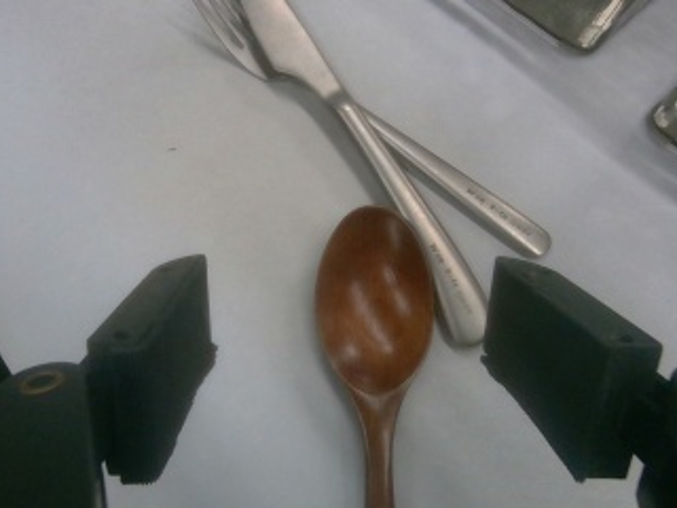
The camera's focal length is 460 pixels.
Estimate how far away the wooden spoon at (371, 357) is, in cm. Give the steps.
Physical span ~ 3.3 cm
Edge pixels: (326, 357), (424, 357)
Span in pixels = 424 - 326 = 98 px
Distance from the camera = focal length * physical span / span in pixels = 460 * 3.3 / 98 = 15.5 cm
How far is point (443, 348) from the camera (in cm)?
16.7
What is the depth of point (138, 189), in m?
0.192
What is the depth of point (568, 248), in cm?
17.9
